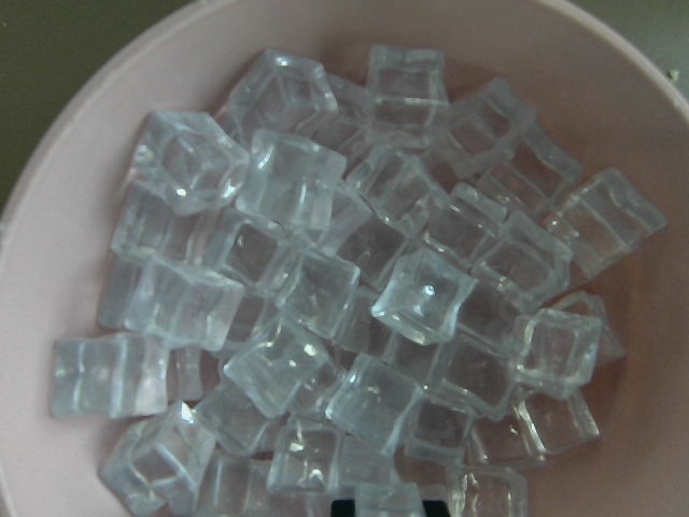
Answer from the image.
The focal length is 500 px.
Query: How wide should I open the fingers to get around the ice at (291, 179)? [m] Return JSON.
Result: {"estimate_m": 0.026}
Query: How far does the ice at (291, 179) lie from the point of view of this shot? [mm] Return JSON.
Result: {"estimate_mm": 146}
